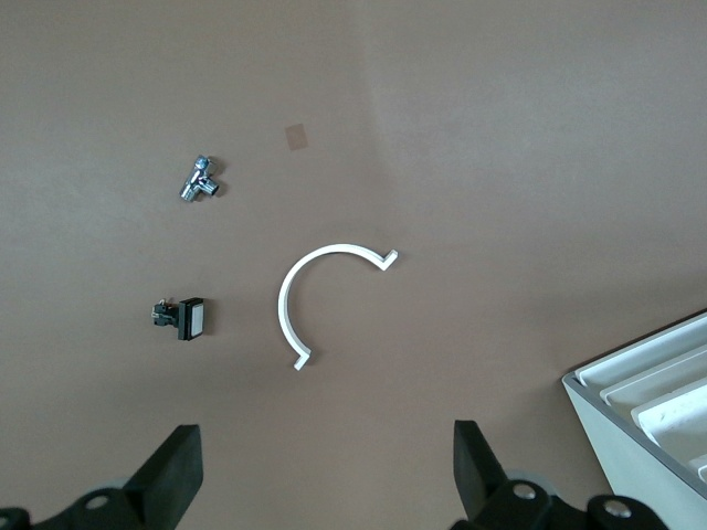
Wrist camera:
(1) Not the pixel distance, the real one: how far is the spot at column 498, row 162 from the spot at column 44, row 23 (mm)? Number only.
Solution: 585
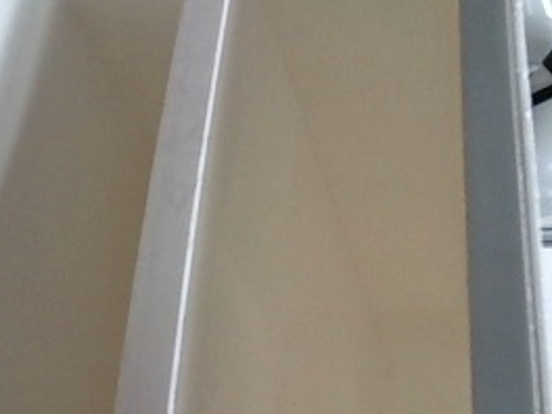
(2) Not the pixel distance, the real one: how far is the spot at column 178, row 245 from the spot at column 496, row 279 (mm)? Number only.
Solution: 64
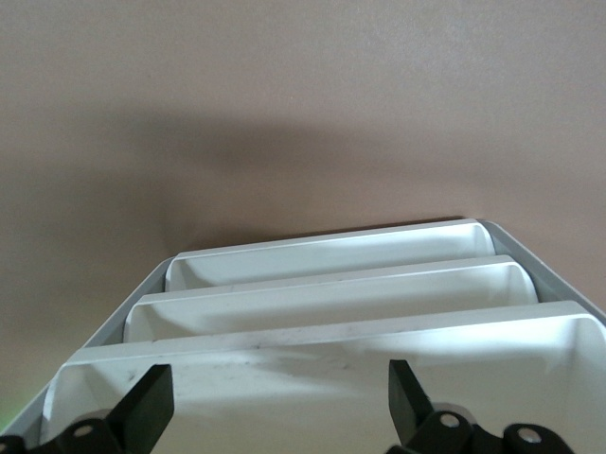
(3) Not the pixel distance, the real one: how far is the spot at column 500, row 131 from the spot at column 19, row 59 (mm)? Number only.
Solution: 363
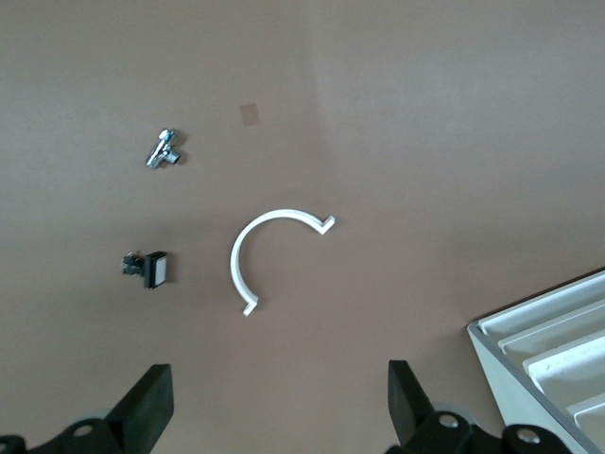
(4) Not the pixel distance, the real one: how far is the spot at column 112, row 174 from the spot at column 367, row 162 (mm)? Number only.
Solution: 376
